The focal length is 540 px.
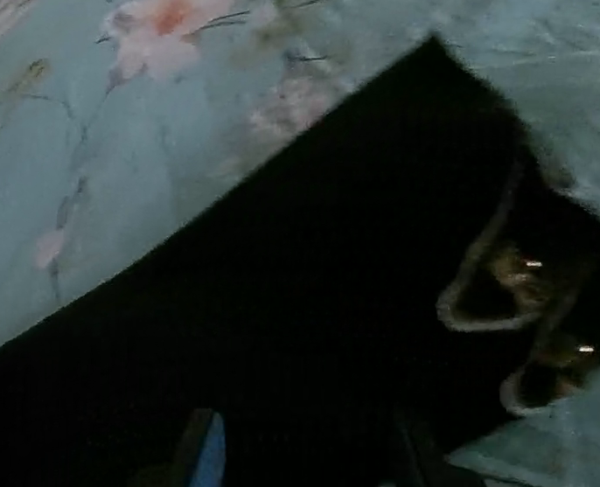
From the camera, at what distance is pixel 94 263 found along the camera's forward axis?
0.951 feet

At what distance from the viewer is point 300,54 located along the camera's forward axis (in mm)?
267

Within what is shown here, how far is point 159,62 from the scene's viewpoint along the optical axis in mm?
332

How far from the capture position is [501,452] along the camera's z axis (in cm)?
13.6

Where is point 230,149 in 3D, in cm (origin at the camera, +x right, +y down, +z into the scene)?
(-3.5, -4.7, 26.9)

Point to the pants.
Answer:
(276,303)

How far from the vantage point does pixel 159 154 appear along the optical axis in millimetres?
298

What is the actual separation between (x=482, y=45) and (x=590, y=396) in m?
0.143

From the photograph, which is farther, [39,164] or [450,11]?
[39,164]

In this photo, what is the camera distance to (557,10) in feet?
0.598

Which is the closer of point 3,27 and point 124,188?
point 124,188

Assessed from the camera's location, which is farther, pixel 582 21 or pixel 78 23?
pixel 78 23

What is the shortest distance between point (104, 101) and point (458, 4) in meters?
0.242

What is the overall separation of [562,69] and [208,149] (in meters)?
0.177

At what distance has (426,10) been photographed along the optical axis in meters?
0.228

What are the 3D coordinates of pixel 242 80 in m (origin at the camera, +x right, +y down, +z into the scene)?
(-0.031, -0.089, 0.285)

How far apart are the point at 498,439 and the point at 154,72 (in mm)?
295

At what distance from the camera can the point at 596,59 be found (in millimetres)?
164
